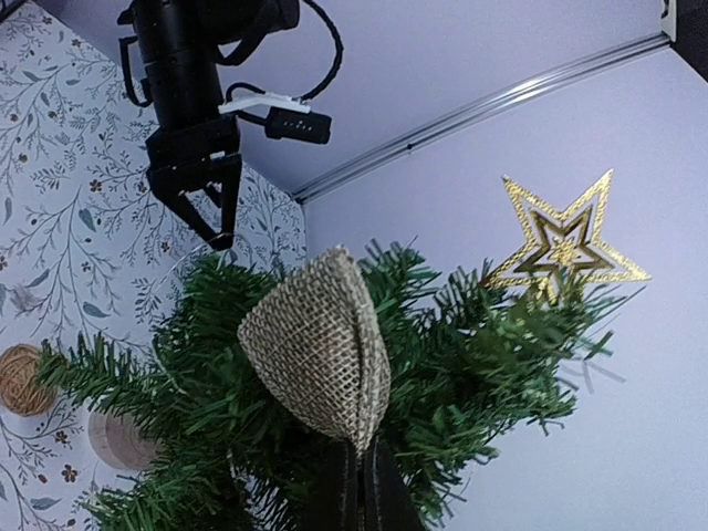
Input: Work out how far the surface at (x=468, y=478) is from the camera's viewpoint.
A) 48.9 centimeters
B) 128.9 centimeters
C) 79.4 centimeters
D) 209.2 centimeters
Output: A)
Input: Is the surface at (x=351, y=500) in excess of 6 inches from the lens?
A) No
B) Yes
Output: A)
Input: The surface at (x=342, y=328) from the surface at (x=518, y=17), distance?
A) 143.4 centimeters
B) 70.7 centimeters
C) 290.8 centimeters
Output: B)
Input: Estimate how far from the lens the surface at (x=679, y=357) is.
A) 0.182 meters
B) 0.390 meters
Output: B)
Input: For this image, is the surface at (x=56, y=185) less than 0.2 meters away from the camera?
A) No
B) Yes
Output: A)
